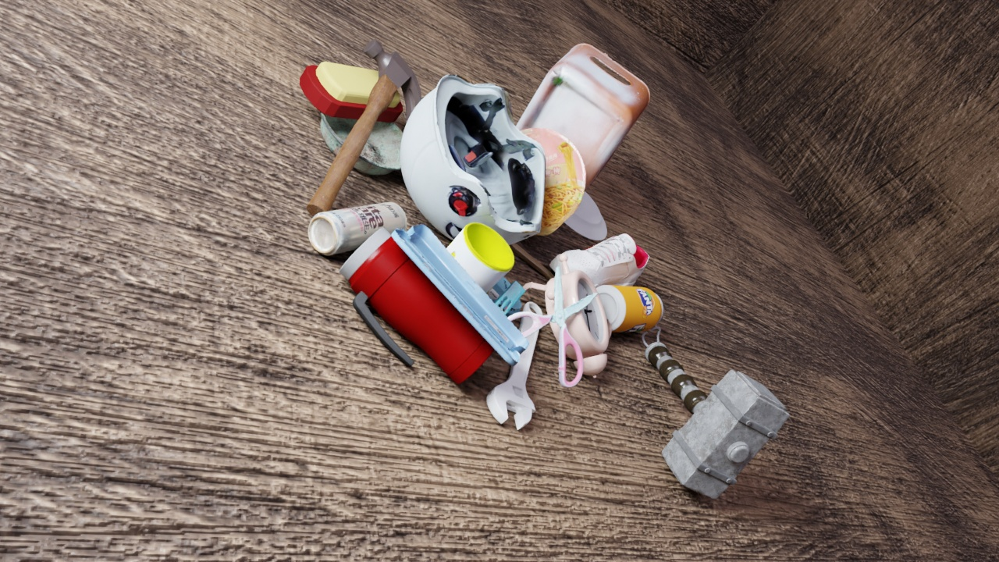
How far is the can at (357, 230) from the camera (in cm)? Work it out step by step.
Edge pixels: (307, 237), (405, 214)
Physical size across the view ≈ 12.9 cm
Apparent size = √((405 − 307)² + (237 − 214)²) = 101 px
Focal length ≈ 720 px
Distance from the camera = focal length × physical size / apparent size = 720 × 12.9 / 101 = 92.0 cm
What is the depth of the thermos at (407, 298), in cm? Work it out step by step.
Edge pixels: (356, 251), (470, 376)
Physical size across the view ≈ 20.5 cm
Apparent size = √((470 − 356)² + (376 − 251)²) = 169 px
Distance from the camera = focal length × physical size / apparent size = 720 × 20.5 / 169 = 87.3 cm
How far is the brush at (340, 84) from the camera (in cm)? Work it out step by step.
Edge pixels: (300, 83), (401, 102)
Physical size across the view ≈ 15.4 cm
Apparent size = √((401 − 300)² + (102 − 83)²) = 103 px
Distance from the camera = focal length × physical size / apparent size = 720 × 15.4 / 103 = 107.7 cm
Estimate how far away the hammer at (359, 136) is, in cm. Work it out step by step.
Edge pixels: (377, 41), (313, 214)
Physical size across the view ≈ 25.7 cm
Apparent size = √((377 − 313)² + (214 − 41)²) = 184 px
Distance from the camera = focal length × physical size / apparent size = 720 × 25.7 / 184 = 100.6 cm
